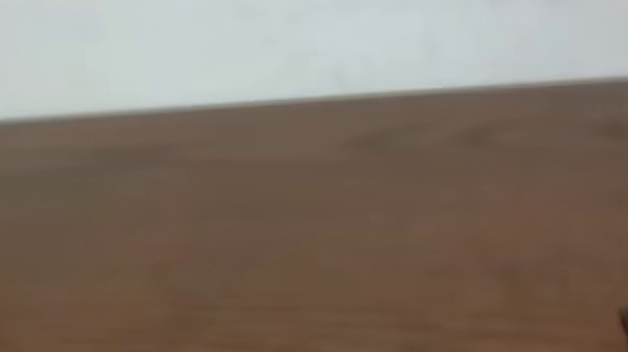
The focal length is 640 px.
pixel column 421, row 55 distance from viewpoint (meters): 0.588
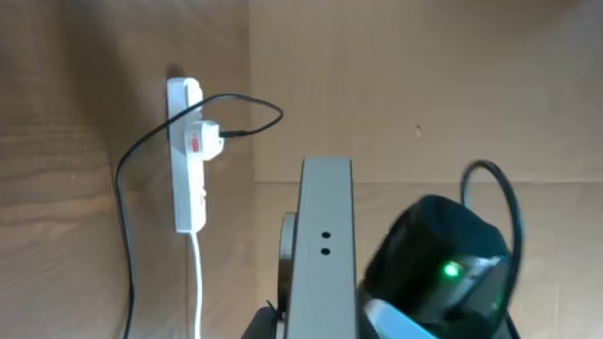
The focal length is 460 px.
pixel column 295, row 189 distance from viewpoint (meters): 1.011
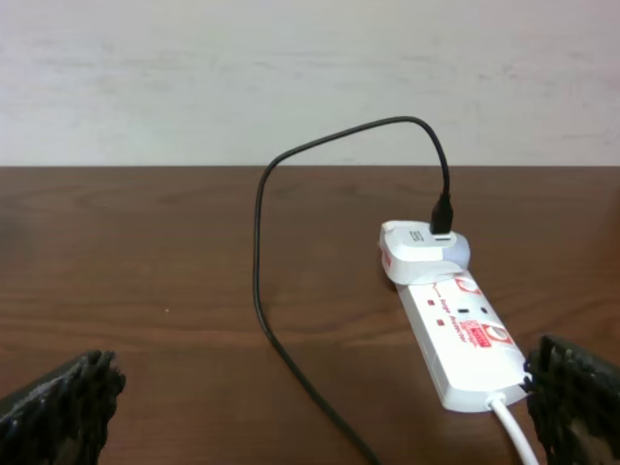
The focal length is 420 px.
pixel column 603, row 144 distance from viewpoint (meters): 0.633
